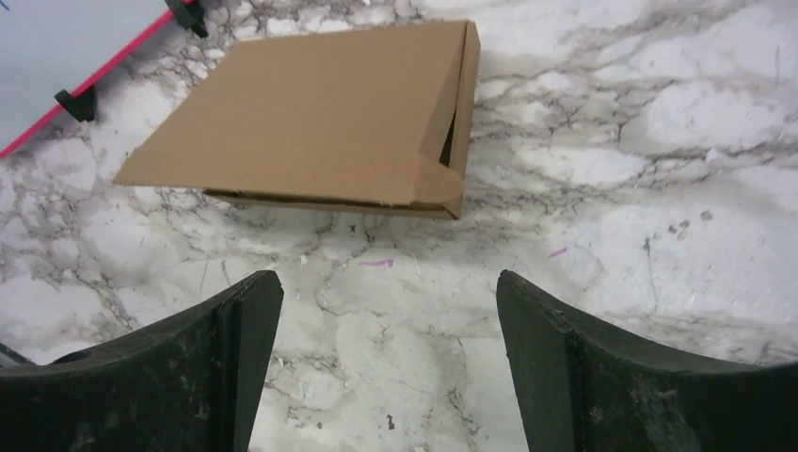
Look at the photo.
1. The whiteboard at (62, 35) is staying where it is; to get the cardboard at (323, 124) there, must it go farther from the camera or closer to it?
farther
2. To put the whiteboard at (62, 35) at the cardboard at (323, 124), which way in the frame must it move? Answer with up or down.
down
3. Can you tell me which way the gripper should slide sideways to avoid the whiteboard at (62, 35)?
right
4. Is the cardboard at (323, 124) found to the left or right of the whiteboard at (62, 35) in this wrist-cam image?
right
